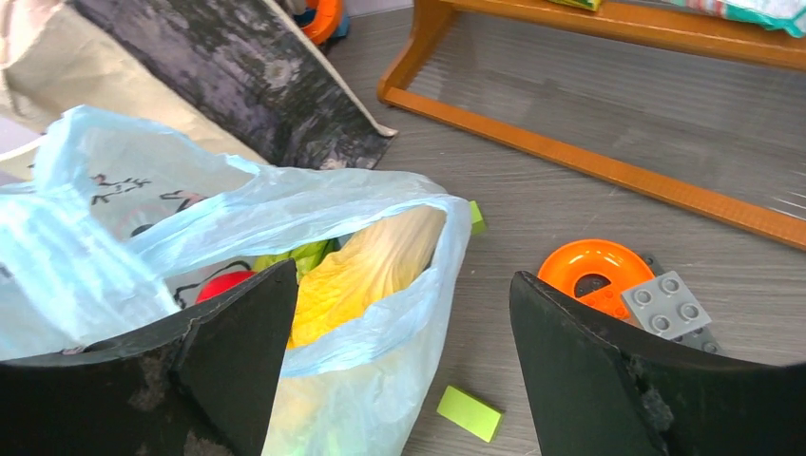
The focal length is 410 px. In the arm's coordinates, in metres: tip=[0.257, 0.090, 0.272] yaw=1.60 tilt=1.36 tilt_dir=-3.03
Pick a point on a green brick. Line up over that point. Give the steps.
Green brick: pixel (469, 412)
Going straight down, the gripper lands at: (500, 372)
Error right in the picture ≈ -0.026 m
Error up in the picture ≈ -0.034 m
Picture right, in the arm's axes = (cos(yaw), sin(yaw)) = (cos(1.60), sin(1.60)) = (-0.029, 1.000)
Picture up, in the arm's axes = (-sin(yaw), cos(yaw)) = (-1.000, -0.029)
Move = error right × picture right + error up × picture up = -0.026 × (-0.029, 1.000) + (-0.034) × (-1.000, -0.029) = (0.035, -0.025) m
Goal = tip + move = (0.257, 0.090) + (0.035, -0.025) = (0.292, 0.065) m
Length of the move = √(0.035² + (-0.025)²) = 0.043 m
Lined up before the move (within 0.02 m)? 0.043 ≥ 0.02, so no
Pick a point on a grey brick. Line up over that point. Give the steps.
Grey brick: pixel (664, 303)
Going straight down, the gripper lands at: (500, 372)
Error right in the picture ≈ 0.110 m
Error up in the picture ≈ 0.013 m
Picture right, in the arm's axes = (cos(yaw), sin(yaw)) = (cos(1.60), sin(1.60)) = (-0.029, 1.000)
Picture up, in the arm's axes = (-sin(yaw), cos(yaw)) = (-1.000, -0.029)
Move = error right × picture right + error up × picture up = 0.110 × (-0.029, 1.000) + 0.013 × (-1.000, -0.029) = (-0.016, 0.110) m
Goal = tip + move = (0.257, 0.090) + (-0.016, 0.110) = (0.241, 0.200) m
Length of the move = √((-0.016)² + 0.110²) = 0.111 m
Lined up before the move (within 0.02 m)? 0.111 ≥ 0.02, so no
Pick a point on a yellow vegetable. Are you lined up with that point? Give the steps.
Yellow vegetable: pixel (372, 271)
Going straight down, the gripper lands at: (500, 372)
Error right in the picture ≈ -0.093 m
Error up in the picture ≈ 0.079 m
Picture right, in the arm's axes = (cos(yaw), sin(yaw)) = (cos(1.60), sin(1.60)) = (-0.029, 1.000)
Picture up, in the arm's axes = (-sin(yaw), cos(yaw)) = (-1.000, -0.029)
Move = error right × picture right + error up × picture up = -0.093 × (-0.029, 1.000) + 0.079 × (-1.000, -0.029) = (-0.076, -0.095) m
Goal = tip + move = (0.257, 0.090) + (-0.076, -0.095) = (0.181, -0.005) m
Length of the move = √((-0.076)² + (-0.095)²) = 0.122 m
Lined up (within 0.02 m)? 0.122 ≥ 0.02, so no
